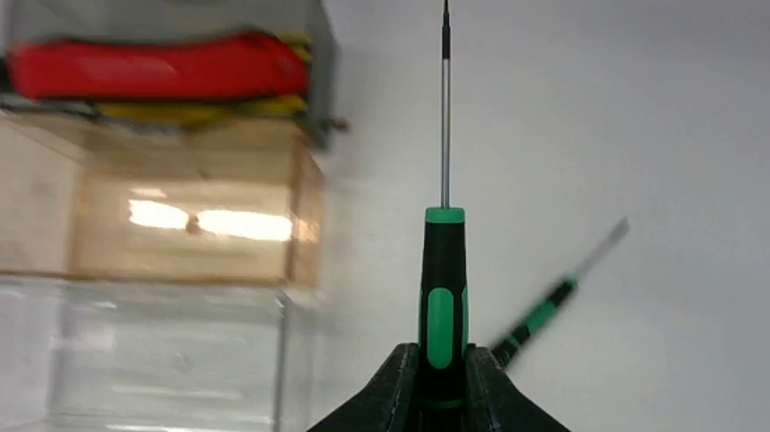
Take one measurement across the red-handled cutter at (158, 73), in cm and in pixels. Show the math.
Actual span ≈ 2.9 cm
Endpoints: (157, 46), (160, 99)
Span in pixels = √((160 - 157)² + (99 - 46)²) = 53 px
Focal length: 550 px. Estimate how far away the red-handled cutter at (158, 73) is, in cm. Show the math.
Distance = focal length × actual span / span in pixels = 550 × 2.9 / 53 = 30.1 cm
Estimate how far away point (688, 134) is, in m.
0.340
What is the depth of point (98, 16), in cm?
28.9
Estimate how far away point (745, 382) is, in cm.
32.0
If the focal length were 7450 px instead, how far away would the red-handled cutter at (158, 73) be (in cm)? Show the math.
Distance = focal length × actual span / span in pixels = 7450 × 2.9 / 53 = 407.6 cm
